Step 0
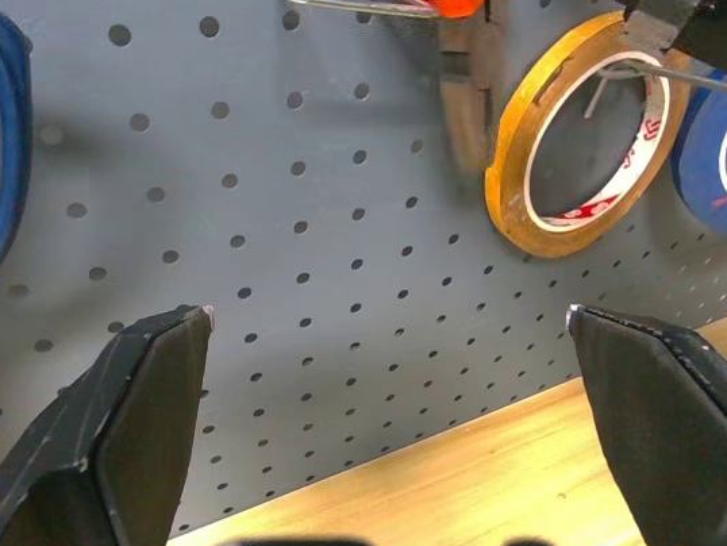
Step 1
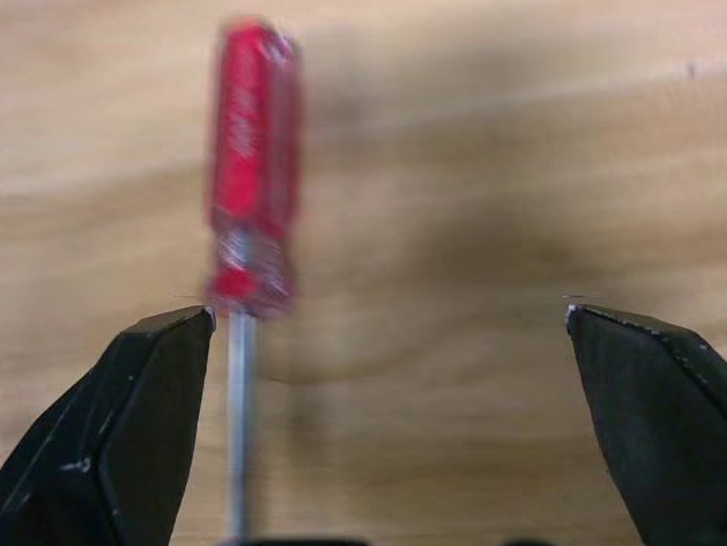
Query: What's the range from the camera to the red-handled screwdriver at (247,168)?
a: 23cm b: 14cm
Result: b
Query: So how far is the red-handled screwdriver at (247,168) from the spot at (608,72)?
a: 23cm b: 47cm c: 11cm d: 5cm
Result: c
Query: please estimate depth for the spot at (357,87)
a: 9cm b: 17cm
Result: b
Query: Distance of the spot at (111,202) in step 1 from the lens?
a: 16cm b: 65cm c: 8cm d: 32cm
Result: a
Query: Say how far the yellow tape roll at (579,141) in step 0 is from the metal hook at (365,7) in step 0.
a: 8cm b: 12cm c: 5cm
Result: b
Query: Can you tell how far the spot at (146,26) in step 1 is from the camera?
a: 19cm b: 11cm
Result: a
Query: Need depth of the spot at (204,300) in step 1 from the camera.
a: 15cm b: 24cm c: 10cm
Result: a
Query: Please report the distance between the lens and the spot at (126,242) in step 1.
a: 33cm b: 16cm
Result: b
